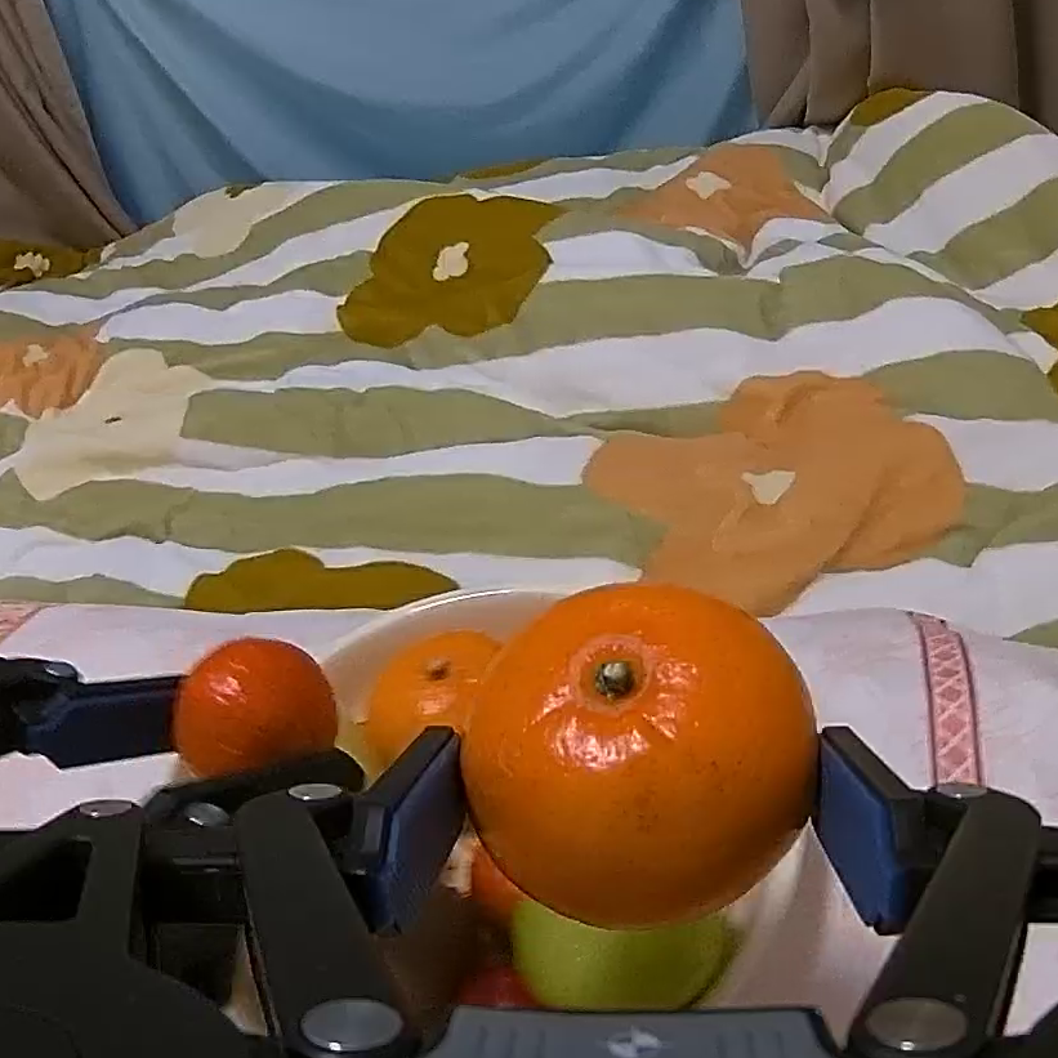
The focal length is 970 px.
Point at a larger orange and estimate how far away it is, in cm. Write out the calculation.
Location: (641, 735)
Edge pixels: (464, 780), (815, 730)
Apparent size = √((815 − 464)² + (780 − 730)²) = 355 px
Actual size ≈ 4.9 cm
Depth = focal length × actual size / apparent size = 970 × 4.9 / 355 = 13.4 cm
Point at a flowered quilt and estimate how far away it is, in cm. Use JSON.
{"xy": [891, 356], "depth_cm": 75.7}
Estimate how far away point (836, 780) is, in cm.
12.3
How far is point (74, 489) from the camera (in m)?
0.874
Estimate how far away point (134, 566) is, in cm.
78.5
